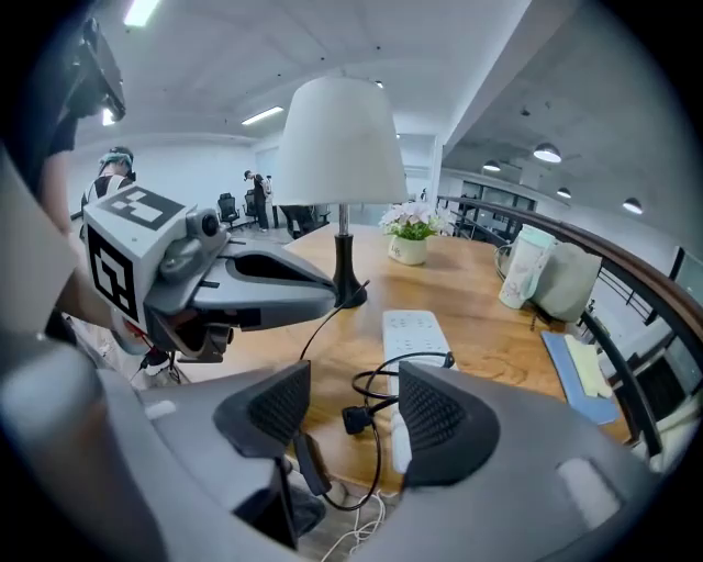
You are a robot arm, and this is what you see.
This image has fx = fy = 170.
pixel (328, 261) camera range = 52 cm
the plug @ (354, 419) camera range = 15 cm
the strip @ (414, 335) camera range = 23 cm
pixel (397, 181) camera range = 18 cm
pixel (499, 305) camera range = 32 cm
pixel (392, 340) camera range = 23 cm
